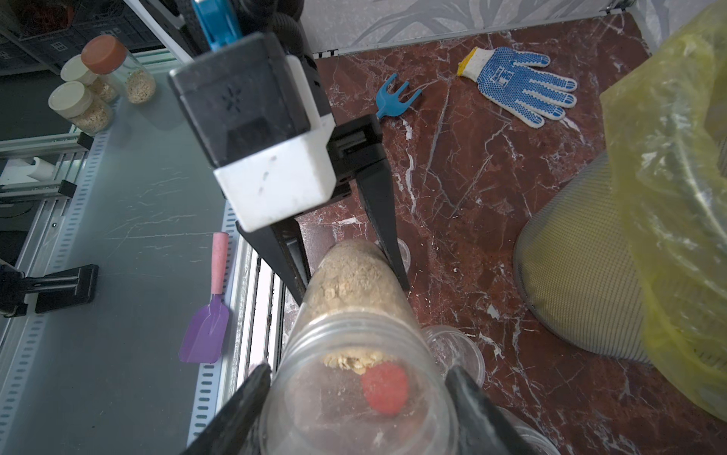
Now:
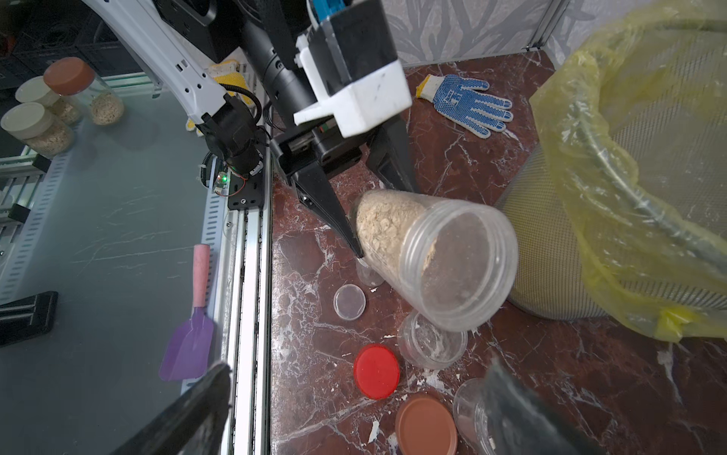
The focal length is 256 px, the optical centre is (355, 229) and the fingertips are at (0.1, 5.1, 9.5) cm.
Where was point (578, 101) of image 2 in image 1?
[675, 113]
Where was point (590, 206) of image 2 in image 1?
[670, 258]
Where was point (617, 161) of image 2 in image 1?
[724, 209]
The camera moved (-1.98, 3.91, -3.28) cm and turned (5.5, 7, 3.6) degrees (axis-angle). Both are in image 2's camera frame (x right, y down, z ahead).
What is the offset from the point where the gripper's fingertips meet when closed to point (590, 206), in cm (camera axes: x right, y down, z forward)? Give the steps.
In image 1: (670, 258)
Lens distortion: small
Corrected for the turn = (670, 258) rotated by (-5.5, -7, -3.6) degrees = (606, 261)
Shift in y = 261 − 206 = 55 px
Pixels from centre = 261 − 229 = 32 px
Depth = (focal length × move down − pixels from centre × move ahead) ÷ shift = (256 × 3.91 − 32 × (-3.28)) ÷ 55 = (1000.96 − (-104.96)) ÷ 55 = 1105.92 ÷ 55 = 20.1 cm
Right of the camera ≈ 18.6 cm
Down from the camera ≈ -1.7 cm
From the fingertips = (right, down, depth) − fingertips = (18.6, -1.7, 20.1) − (0.1, 5.1, 9.5) = (18.5, -6.8, 10.6) cm
Would the fingertips close on that exact spot? no
